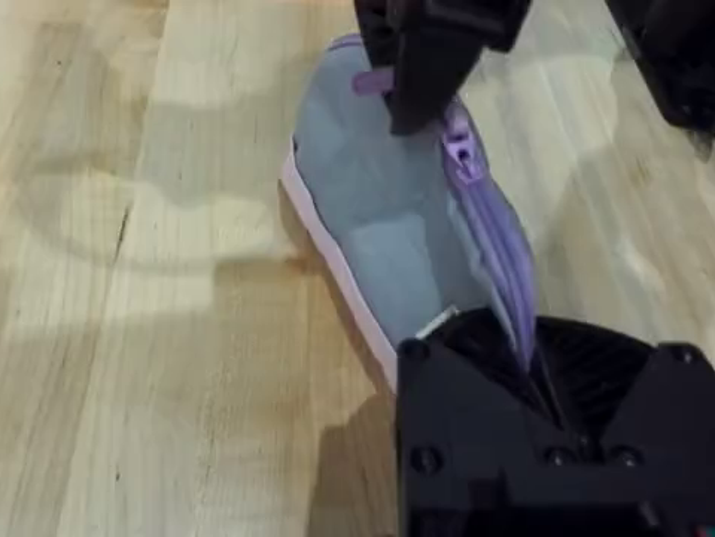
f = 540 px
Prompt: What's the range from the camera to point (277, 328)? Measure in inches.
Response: 10.5

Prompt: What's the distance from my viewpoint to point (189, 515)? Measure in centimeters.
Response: 21.6

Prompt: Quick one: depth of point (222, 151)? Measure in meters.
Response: 0.319

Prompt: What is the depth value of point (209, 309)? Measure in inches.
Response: 10.4

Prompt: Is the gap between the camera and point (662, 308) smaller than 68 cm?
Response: yes

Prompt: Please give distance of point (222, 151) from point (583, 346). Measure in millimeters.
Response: 232

